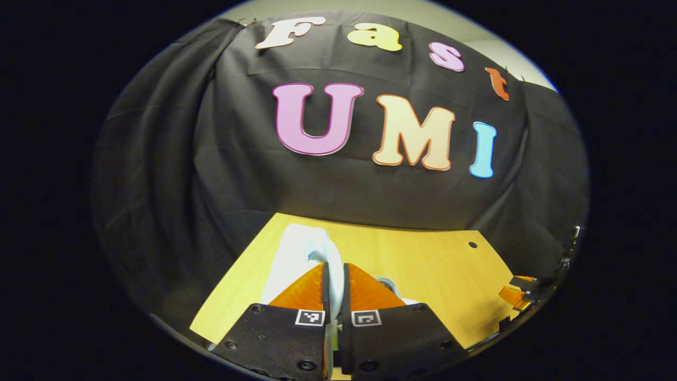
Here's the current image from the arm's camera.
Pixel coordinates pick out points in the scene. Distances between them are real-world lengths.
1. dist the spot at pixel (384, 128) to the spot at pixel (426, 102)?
Roughly 20.5 cm in a straight line.
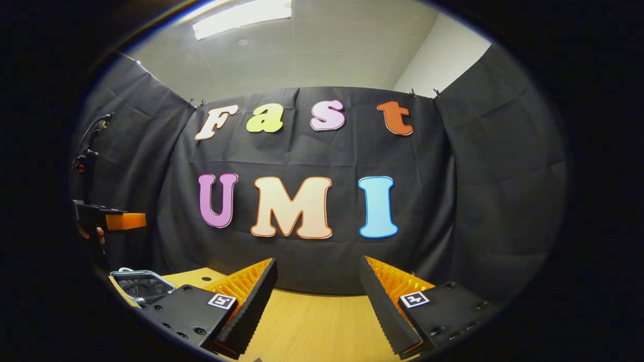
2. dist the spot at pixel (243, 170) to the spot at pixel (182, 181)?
Roughly 46.4 cm in a straight line.
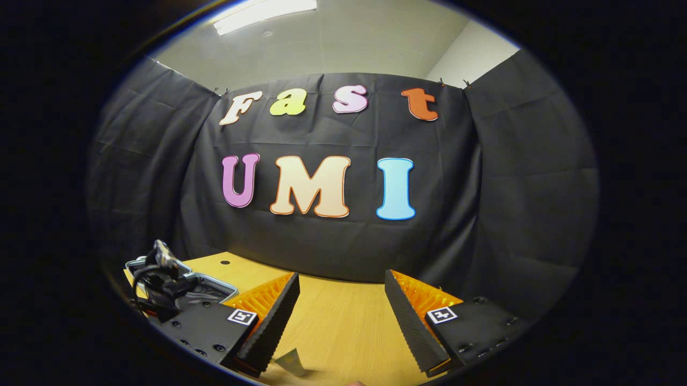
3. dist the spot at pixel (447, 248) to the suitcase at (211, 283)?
Roughly 103.8 cm in a straight line.
